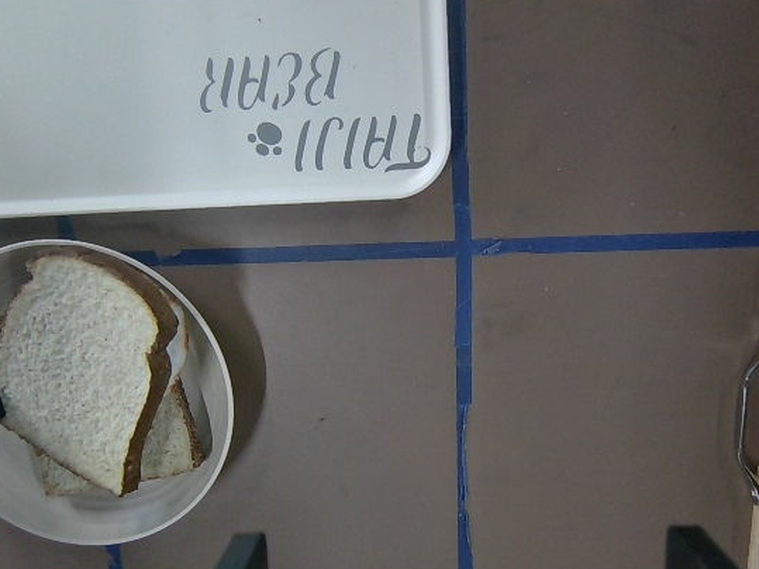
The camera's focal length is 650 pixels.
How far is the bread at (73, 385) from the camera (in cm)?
40.3
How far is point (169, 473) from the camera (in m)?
0.41
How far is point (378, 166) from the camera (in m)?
0.39
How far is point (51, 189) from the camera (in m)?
0.39
